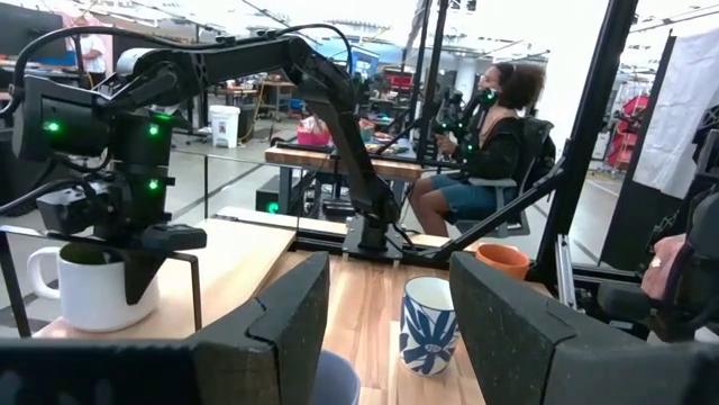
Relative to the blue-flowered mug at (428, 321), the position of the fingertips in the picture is higher.
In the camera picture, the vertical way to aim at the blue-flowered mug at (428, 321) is down.
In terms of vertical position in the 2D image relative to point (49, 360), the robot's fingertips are further up.
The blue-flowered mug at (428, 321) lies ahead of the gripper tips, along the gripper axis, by 271 mm.
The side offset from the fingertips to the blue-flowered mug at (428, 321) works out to 70 mm right.
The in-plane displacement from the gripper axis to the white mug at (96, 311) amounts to 305 mm left and 190 mm down.
